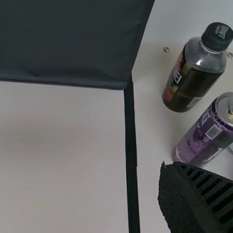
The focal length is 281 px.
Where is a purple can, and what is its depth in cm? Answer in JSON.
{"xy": [212, 130], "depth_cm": 36.7}
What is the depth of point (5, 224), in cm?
41.9
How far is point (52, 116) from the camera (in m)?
0.504
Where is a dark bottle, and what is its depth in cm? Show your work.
Pixel: (196, 71)
Edge pixels: (177, 112), (222, 22)
Size in the image = √((222 - 177)² + (112 - 22)²) = 101 px
Actual size ≈ 16.5 cm
Distance = focal length · actual size / size in the image = 281 · 16.5 / 101 = 45.9 cm
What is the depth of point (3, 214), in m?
0.425
